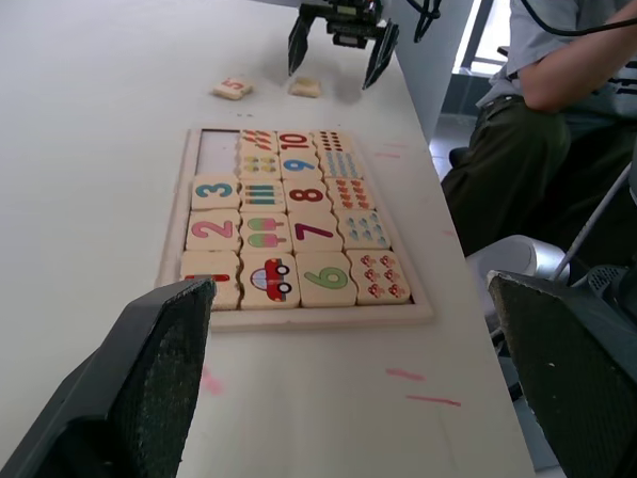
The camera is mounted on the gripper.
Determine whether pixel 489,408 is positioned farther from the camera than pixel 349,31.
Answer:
no
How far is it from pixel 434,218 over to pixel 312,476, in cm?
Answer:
18.1 centimetres
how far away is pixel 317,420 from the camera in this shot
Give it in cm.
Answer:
15.7 centimetres
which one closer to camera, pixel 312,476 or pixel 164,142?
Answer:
pixel 312,476
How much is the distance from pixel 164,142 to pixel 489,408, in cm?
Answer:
26.4 centimetres
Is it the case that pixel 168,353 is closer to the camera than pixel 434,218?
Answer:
yes
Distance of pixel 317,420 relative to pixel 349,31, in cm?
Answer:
39.3 centimetres
